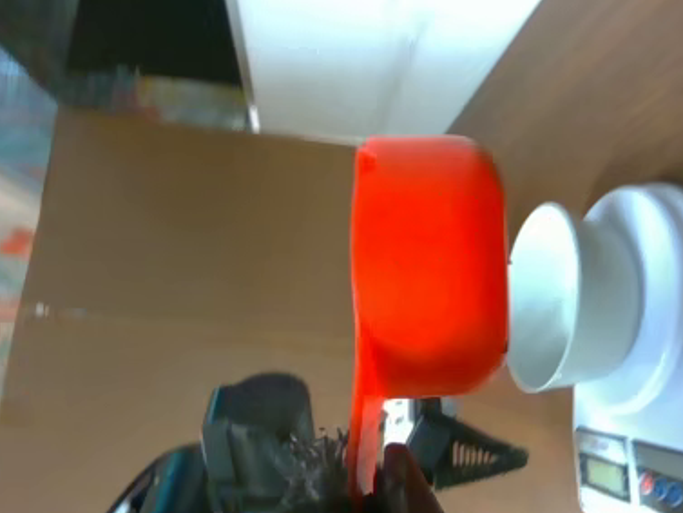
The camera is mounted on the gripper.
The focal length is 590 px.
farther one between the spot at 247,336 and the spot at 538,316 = The spot at 247,336
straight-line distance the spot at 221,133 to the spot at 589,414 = 95 cm
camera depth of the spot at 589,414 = 41 cm
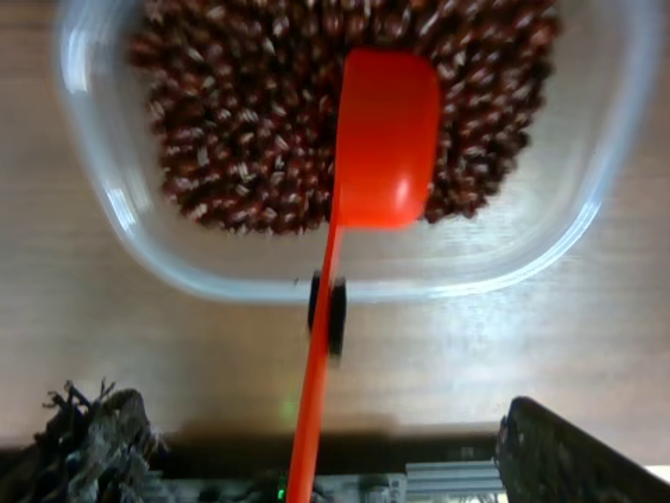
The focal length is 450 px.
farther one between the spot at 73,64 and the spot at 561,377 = The spot at 561,377
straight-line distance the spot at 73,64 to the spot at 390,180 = 9 cm
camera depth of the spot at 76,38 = 11 cm
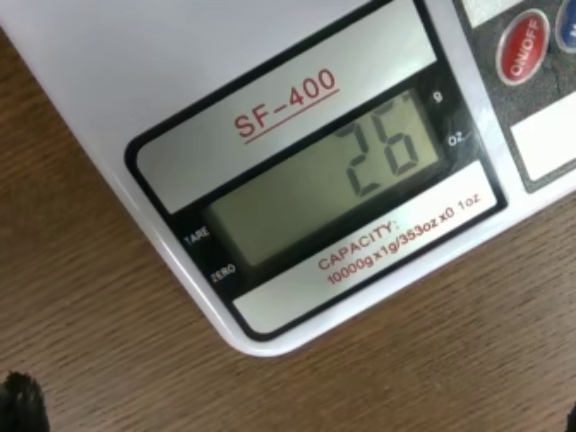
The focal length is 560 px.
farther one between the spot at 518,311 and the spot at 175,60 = The spot at 518,311
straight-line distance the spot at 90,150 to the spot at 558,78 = 10 cm
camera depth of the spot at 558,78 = 12 cm
